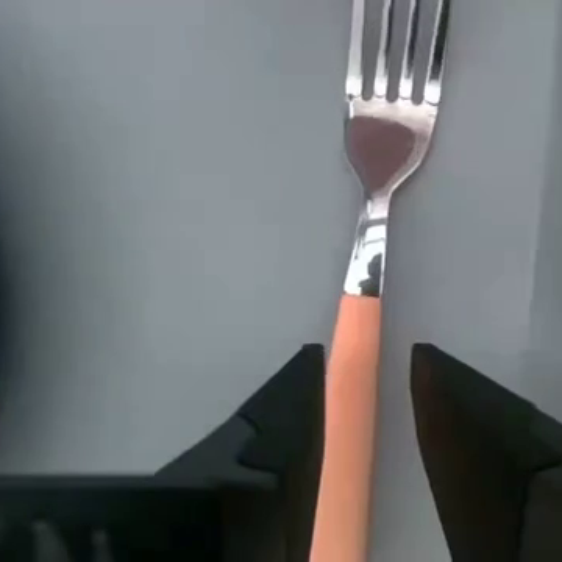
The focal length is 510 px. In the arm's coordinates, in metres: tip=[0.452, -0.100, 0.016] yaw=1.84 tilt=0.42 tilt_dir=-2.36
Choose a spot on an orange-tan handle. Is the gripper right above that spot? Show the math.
Orange-tan handle: at (352, 366)
Spot straight below the gripper: (384, 358)
Error right in the picture ≈ -0.008 m
Error up in the picture ≈ -0.002 m
Picture right, in the arm's axes = (cos(yaw), sin(yaw)) = (cos(1.84), sin(1.84)) = (-0.266, 0.964)
Picture up, in the arm's axes = (-sin(yaw), cos(yaw)) = (-0.964, -0.266)
Move = error right · picture right + error up · picture up = -0.008 · (-0.266, 0.964) + (-0.002) · (-0.964, -0.266) = (0.004, -0.007) m
New position = tip + move = (0.452, -0.100) + (0.004, -0.007) = (0.456, -0.107) m
Distance to move = √(0.004² + (-0.007)²) = 0.008 m
Lined up (within 0.02 m)? 0.008 < 0.02, so yes
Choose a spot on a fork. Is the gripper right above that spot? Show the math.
Fork: at (389, 119)
Spot straight below the gripper: (384, 358)
Error right in the picture ≈ 0.000 m
Error up in the picture ≈ 0.060 m
Picture right, in the arm's axes = (cos(yaw), sin(yaw)) = (cos(1.84), sin(1.84)) = (-0.266, 0.964)
Picture up, in the arm's axes = (-sin(yaw), cos(yaw)) = (-0.964, -0.266)
Move = error right · picture right + error up · picture up = 0.000 · (-0.266, 0.964) + 0.060 · (-0.964, -0.266) = (-0.058, -0.016) m
New position = tip + move = (0.452, -0.100) + (-0.058, -0.016) = (0.394, -0.116) m
Distance to move = √((-0.058)² + (-0.016)²) = 0.060 m
Lined up (within 0.02 m)? 0.060 ≥ 0.02, so no
